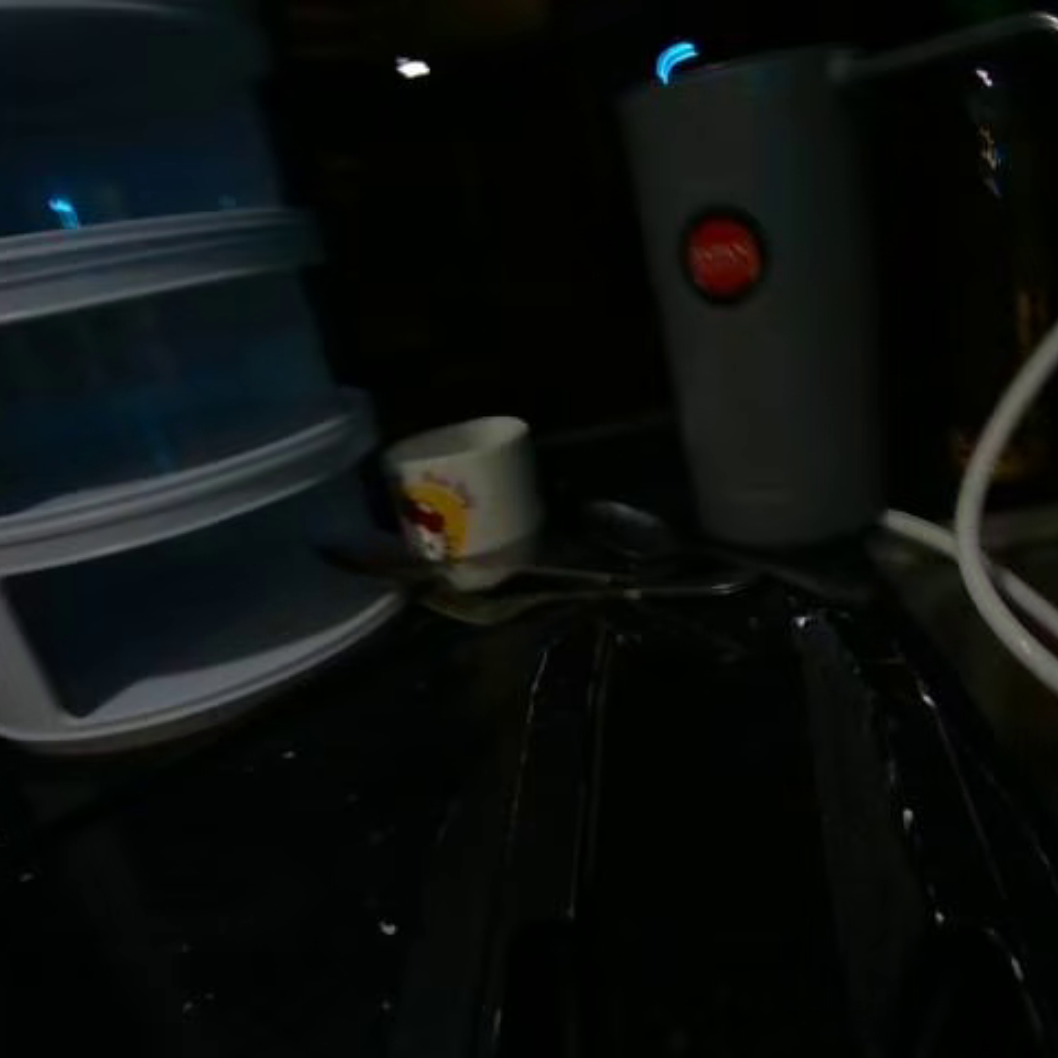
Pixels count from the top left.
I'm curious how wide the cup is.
Around 3.0 inches across.
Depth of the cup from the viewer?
Somewhere near 18.7 inches.
